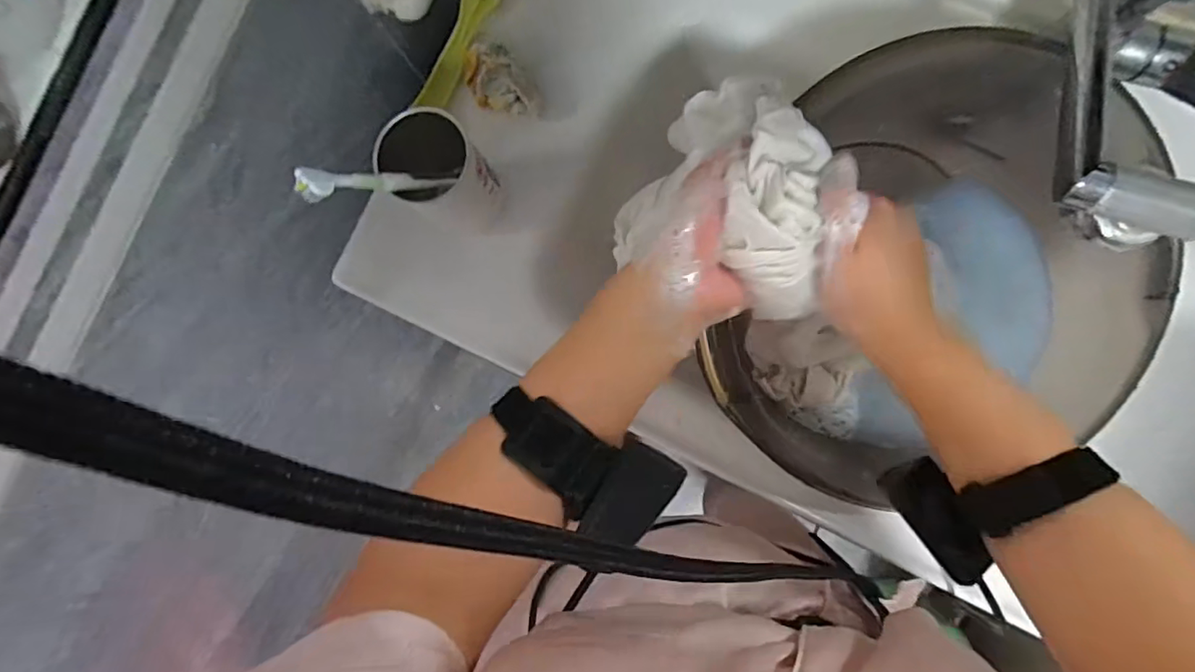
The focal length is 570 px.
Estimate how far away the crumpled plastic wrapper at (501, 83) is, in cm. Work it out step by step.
Edges: (474, 43), (526, 115)
Physical size ~ 8.5 cm
Apparent size = sqrt((526 - 474)**2 + (115 - 43)**2) = 89 px
Depth = focal length * physical size / apparent size = 570 * 8.5 / 89 = 54.4 cm
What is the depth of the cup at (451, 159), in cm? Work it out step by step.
Edges: (395, 116), (486, 230)
Physical size ~ 12.8 cm
Apparent size = sqrt((486 - 395)**2 + (230 - 116)**2) = 146 px
Depth = focal length * physical size / apparent size = 570 * 12.8 / 146 = 50.0 cm
